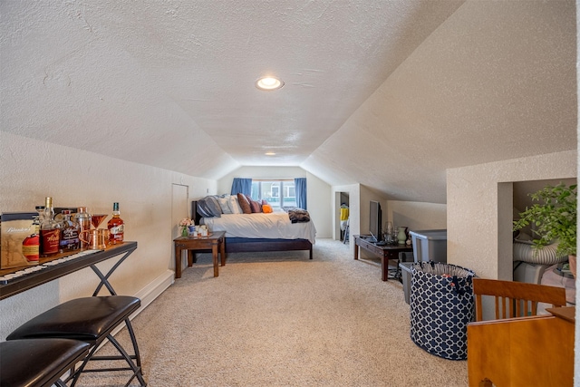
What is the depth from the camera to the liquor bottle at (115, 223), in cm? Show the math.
Edge pixels: (115, 202), (115, 244)
Actual span across the line of sight ≈ 31.8 cm
Apparent span = 244 - 202 = 42 px
Focal length ≈ 250 px
Depth = focal length * actual span / apparent span = 250 * 31.8 / 42 = 189.3 cm
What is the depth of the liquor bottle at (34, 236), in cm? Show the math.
Edge pixels: (33, 215), (32, 263)
Actual span across the line of sight ≈ 22.6 cm
Apparent span = sqrt((33 - 32)^2 + (263 - 215)^2) = 48 px
Depth = focal length * actual span / apparent span = 250 * 22.6 / 48 = 117.7 cm
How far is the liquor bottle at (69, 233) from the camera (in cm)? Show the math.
Edge pixels: (66, 209), (70, 251)
Actual span across the line of sight ≈ 25.1 cm
Apparent span = sqrt((70 - 66)^2 + (251 - 209)^2) = 42 px
Depth = focal length * actual span / apparent span = 250 * 25.1 / 42 = 149.4 cm
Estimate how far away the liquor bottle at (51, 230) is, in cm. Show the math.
Edge pixels: (50, 196), (50, 256)
Actual span across the line of sight ≈ 31.6 cm
Apparent span = 256 - 196 = 60 px
Depth = focal length * actual span / apparent span = 250 * 31.6 / 60 = 131.7 cm
